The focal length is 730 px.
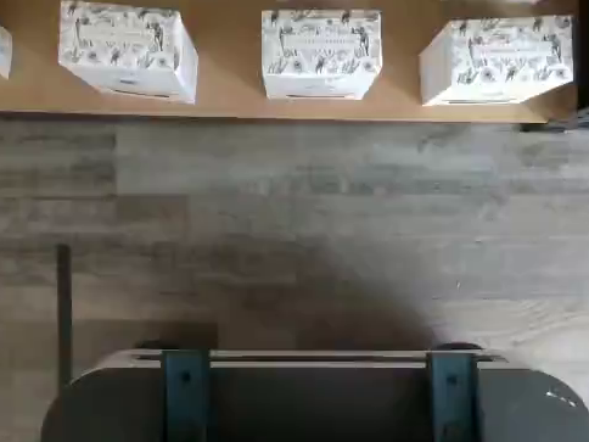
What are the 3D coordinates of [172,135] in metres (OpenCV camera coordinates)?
(-0.169, -0.118, 1.005)

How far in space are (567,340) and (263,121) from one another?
1.655 ft

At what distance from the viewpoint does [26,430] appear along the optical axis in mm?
1002

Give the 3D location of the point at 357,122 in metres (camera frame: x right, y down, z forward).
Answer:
(0.086, -0.135, 1.004)

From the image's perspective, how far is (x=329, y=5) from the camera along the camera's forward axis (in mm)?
941

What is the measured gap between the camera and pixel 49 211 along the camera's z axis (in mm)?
1002

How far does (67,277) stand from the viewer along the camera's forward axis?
1002 mm

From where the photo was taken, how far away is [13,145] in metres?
1.003

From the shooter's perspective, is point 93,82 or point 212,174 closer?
point 93,82

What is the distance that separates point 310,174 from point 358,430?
415 mm

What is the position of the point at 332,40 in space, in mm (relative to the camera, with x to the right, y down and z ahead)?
(40, -187, 762)

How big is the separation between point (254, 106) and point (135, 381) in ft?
1.338

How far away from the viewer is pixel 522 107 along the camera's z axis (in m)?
0.941

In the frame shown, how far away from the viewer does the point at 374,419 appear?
67.9cm

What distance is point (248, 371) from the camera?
2.234ft

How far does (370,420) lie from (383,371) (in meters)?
0.046

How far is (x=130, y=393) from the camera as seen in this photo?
673 mm

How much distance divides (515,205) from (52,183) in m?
0.632

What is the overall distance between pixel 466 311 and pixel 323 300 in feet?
0.636

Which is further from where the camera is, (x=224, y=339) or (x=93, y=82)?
(x=224, y=339)
